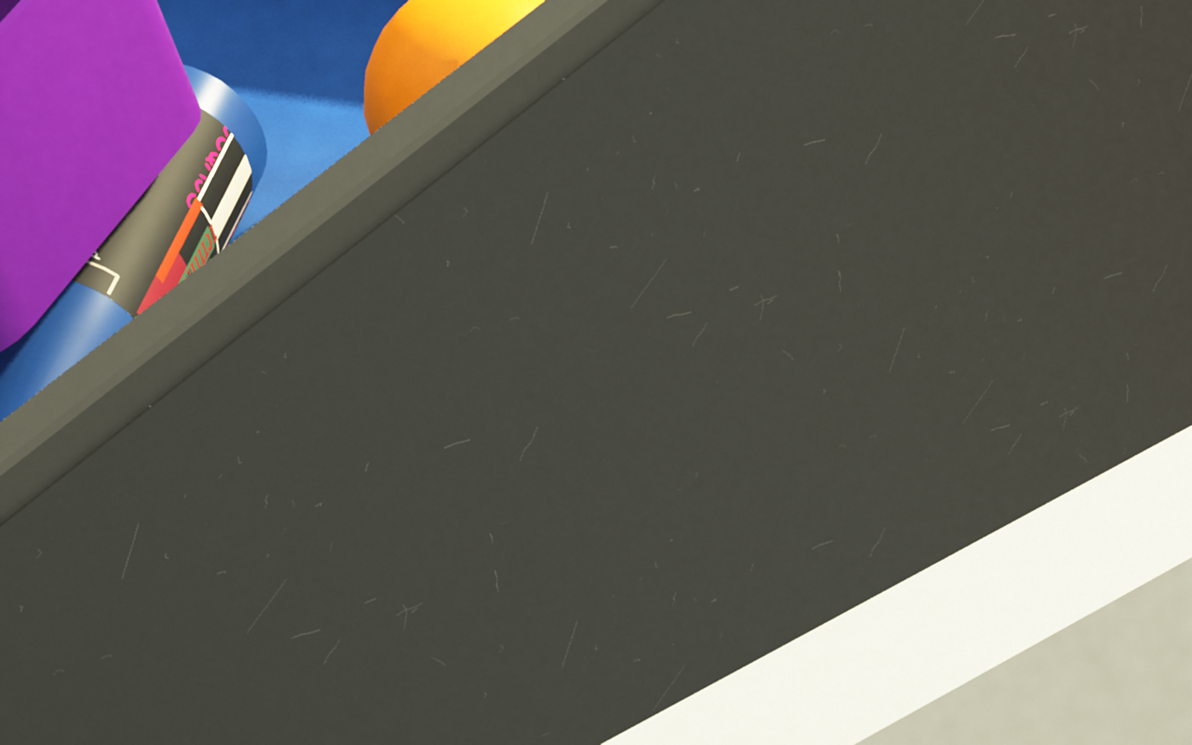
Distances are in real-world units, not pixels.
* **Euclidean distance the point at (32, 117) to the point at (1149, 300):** 0.48 m
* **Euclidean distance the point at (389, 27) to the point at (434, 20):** 0.02 m
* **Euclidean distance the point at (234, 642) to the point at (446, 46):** 0.71 m
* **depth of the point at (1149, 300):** 0.94 m
